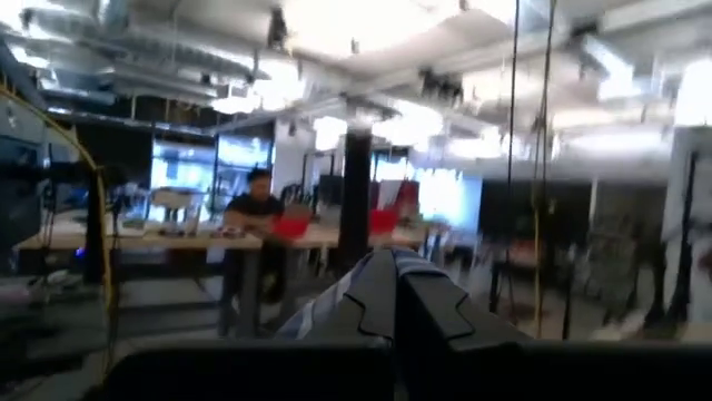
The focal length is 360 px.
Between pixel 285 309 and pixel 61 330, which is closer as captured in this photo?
pixel 61 330

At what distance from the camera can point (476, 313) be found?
2.61 inches

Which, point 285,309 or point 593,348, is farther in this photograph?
point 285,309

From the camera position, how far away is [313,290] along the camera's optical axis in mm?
2181

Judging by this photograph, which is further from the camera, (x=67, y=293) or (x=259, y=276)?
(x=259, y=276)

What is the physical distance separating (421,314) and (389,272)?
17 millimetres

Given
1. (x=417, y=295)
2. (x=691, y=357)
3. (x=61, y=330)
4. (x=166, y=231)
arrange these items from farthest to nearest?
(x=166, y=231) > (x=61, y=330) > (x=417, y=295) > (x=691, y=357)

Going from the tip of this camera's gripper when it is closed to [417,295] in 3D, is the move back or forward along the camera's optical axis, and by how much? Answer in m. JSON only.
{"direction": "back", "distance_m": 0.034}

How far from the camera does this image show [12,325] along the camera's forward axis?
0.73 m

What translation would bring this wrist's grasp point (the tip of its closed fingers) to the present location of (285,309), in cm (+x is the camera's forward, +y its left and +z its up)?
(202.2, 44.1, -61.6)

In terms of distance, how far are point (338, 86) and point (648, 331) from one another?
3.28m

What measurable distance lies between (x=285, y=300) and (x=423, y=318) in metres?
2.18

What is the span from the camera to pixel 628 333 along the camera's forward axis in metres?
1.64

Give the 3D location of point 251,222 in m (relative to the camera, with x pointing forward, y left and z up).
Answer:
(2.238, 0.659, -0.127)

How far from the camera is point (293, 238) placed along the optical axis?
2.00 meters

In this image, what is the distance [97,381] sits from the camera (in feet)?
3.14

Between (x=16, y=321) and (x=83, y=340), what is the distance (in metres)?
0.19

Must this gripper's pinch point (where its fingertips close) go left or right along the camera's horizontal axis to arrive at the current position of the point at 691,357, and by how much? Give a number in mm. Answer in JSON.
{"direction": "right", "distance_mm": 22}

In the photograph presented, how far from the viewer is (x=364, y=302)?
71 mm

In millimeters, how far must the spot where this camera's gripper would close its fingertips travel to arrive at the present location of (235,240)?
1802

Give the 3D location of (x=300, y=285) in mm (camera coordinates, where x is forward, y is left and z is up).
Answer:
(2158, 342, -502)

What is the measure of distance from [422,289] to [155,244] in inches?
70.80

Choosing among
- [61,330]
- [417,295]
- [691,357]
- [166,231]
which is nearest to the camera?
[691,357]

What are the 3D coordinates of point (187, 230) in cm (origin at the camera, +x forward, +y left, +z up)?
(181.6, 86.3, -14.2)

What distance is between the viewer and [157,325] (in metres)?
1.95

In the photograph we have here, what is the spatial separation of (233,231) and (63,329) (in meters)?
1.22

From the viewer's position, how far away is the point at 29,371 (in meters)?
0.62
